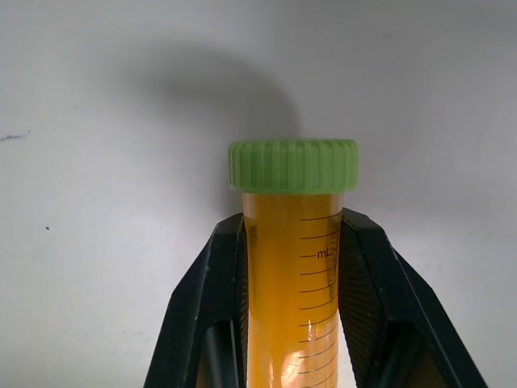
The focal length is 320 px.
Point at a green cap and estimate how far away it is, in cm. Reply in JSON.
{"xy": [289, 166], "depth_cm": 7.6}
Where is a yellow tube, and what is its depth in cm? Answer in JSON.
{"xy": [292, 229], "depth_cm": 8.0}
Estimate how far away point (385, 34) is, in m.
0.102
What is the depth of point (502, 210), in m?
0.113
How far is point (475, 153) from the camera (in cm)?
11.0
